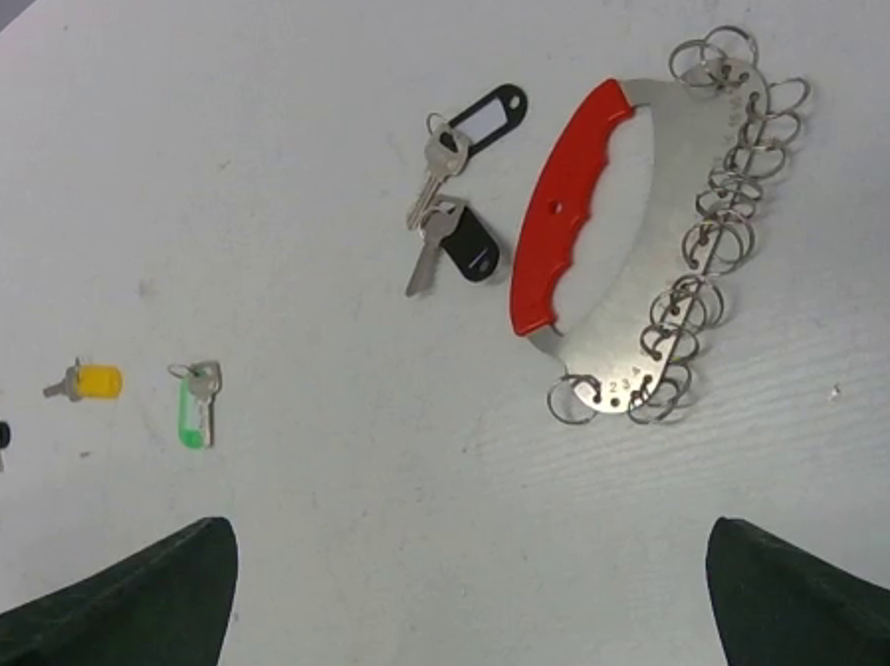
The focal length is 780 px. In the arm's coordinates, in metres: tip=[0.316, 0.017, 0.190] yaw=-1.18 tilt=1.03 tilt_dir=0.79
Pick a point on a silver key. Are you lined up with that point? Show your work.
Silver key: at (443, 159)
Where the gripper would land if it went straight down: (734, 497)
Gap right in the image ≈ -0.139 m
Gap up in the image ≈ 0.163 m
Image right, in the arm's axes = (cos(yaw), sin(yaw)) = (cos(-1.18), sin(-1.18)) = (0.381, -0.925)
Image up, in the arm's axes = (-sin(yaw), cos(yaw)) = (0.925, 0.381)
Move = gap right × image right + gap up × image up = -0.139 × (0.381, -0.925) + 0.163 × (0.925, 0.381) = (0.098, 0.191) m
Target = tip + move = (0.316, 0.017) + (0.098, 0.191) = (0.414, 0.208) m
Distance to move = √(0.098² + 0.191²) = 0.215 m
Lined up (within 0.02 m)? 0.215 ≥ 0.02, so no
